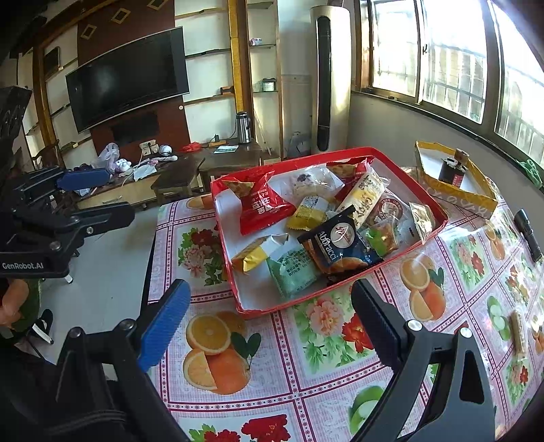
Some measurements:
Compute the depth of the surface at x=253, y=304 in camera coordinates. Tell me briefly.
The surface at x=253, y=304 sits about 0.191 m away.
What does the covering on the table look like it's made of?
It looks like printed plastic or vinyl.
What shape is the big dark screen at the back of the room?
Rectangular
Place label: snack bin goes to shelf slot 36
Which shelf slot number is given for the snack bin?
Slot 36
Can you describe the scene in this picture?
A red-rimmed bin full of assorted snack packets sits on a table with a fruit and flower patterned cover, with black gripper parts in the foreground. A yellow-edged box and a few small items are also on the table. Behind it is a room with a large dark screen, some dark low furniture and a row of windows.
